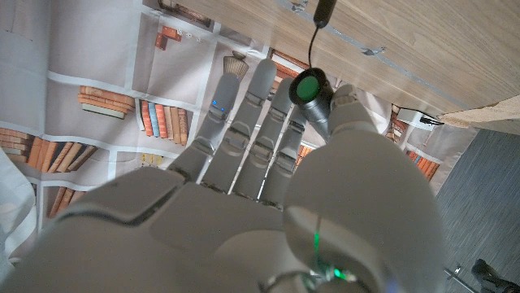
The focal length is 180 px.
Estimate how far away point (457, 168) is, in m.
1.503
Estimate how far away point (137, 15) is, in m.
0.455
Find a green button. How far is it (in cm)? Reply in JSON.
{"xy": [307, 89], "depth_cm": 12.2}
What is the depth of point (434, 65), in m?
0.315
